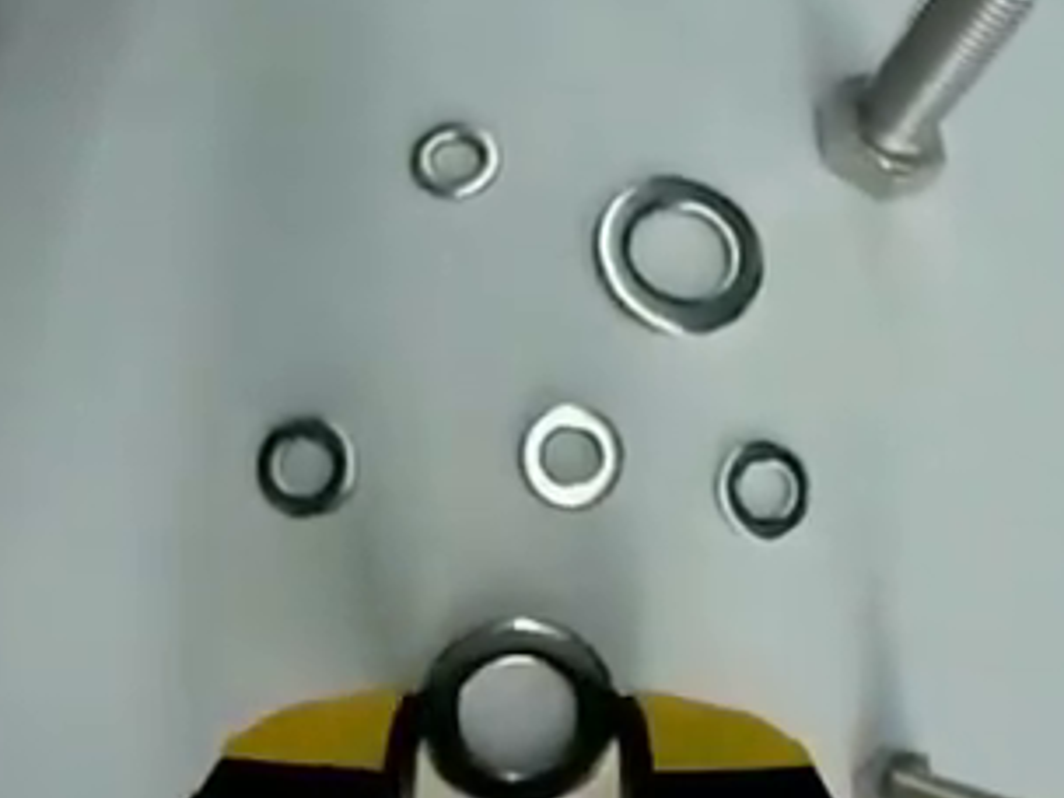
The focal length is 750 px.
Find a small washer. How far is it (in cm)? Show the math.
Location: (299, 432)
Opposite edges: (306, 418), (306, 516)
Apparent size = 516 - 418 = 98 px
True size ≈ 1.8 cm
Depth = focal length × true size / apparent size = 750 × 1.8 / 98 = 13.8 cm
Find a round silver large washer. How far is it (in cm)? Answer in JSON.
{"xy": [687, 316], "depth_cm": 14.1}
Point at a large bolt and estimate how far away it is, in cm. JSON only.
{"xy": [883, 117], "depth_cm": 14.0}
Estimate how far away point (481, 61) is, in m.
0.162
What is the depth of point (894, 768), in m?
0.113
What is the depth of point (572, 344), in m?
0.141
